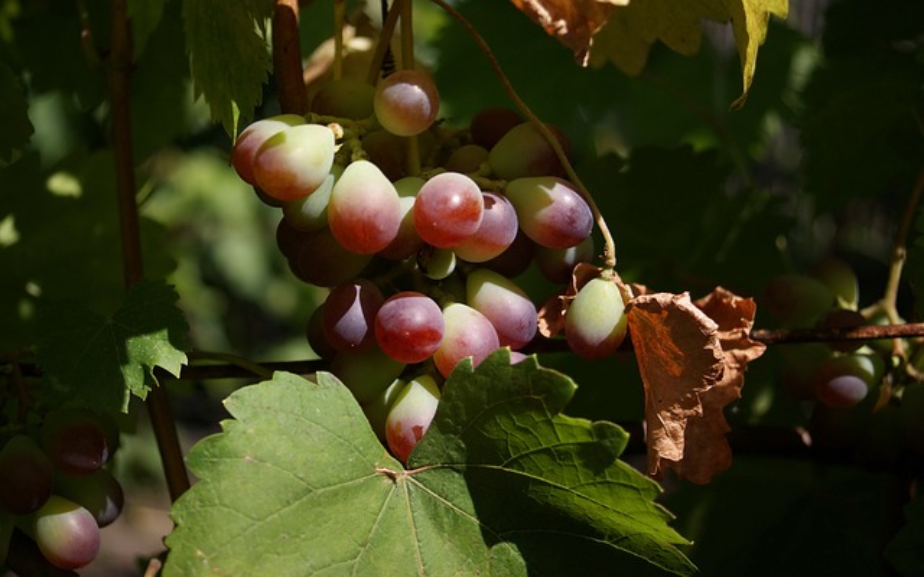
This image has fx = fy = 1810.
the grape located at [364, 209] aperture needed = 19 millimetres
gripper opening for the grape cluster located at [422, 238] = 106 millimetres
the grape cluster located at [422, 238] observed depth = 476 millimetres
